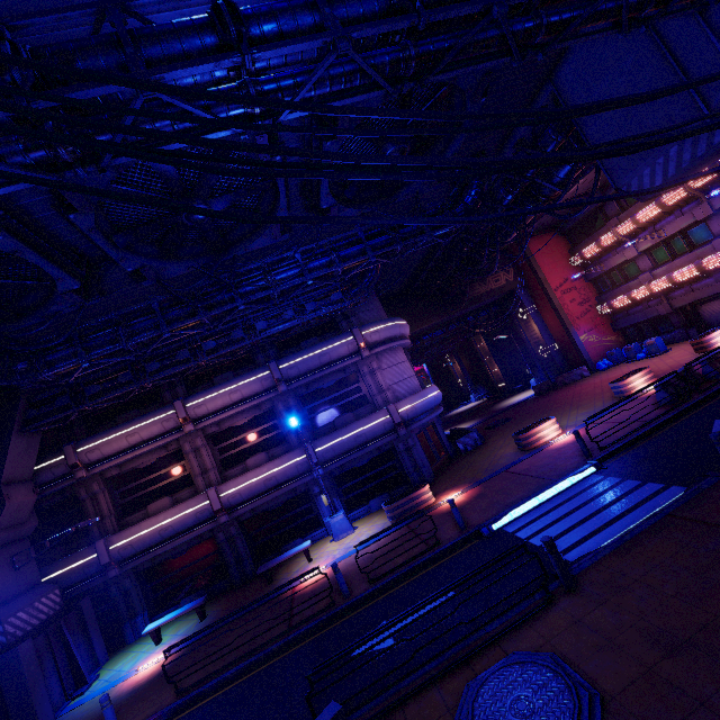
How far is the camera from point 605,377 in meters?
25.6

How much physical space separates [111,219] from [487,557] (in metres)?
13.6

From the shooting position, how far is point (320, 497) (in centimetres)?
1864

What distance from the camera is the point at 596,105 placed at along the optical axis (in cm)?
183

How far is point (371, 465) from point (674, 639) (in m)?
15.0

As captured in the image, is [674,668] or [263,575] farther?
[263,575]

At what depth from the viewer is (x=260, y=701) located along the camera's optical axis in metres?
8.61

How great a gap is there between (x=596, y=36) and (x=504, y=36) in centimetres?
245

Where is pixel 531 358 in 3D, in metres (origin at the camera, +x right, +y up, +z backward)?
(16.86, 0.17, -35.38)

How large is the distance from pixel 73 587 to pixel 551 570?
64.3 feet

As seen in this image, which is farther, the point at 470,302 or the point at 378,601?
the point at 470,302

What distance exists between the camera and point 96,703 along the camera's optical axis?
11922mm

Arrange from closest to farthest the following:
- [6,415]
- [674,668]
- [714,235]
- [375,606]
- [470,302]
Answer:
[674,668], [375,606], [6,415], [714,235], [470,302]

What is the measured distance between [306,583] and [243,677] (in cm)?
408

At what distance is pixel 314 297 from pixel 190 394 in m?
8.40

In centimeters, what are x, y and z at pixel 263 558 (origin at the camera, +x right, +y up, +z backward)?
(-481, -993, -1800)

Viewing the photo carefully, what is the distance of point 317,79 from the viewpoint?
514 cm

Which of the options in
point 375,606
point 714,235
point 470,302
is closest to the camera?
point 375,606

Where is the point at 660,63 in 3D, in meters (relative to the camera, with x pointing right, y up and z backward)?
(7.97, 7.85, -9.54)

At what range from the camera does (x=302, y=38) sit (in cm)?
456

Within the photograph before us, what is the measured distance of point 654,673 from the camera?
5062 mm

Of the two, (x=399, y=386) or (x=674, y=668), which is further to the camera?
(x=399, y=386)

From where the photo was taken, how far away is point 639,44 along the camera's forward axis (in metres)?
9.79
